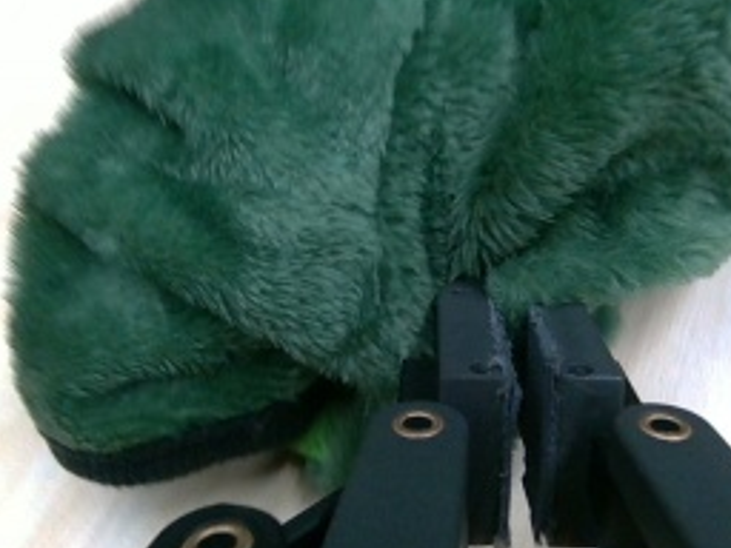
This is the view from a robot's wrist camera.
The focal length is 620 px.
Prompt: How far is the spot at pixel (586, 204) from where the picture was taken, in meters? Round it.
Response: 0.09 meters.

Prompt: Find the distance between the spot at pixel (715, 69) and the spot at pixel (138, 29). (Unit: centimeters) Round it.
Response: 9 centimeters.

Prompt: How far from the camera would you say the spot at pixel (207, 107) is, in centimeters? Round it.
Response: 9 centimeters.

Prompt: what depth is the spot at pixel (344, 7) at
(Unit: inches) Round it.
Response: 4 inches.

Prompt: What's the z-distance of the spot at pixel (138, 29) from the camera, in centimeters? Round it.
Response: 9 centimeters.

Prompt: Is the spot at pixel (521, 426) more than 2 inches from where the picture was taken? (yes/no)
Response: Yes.

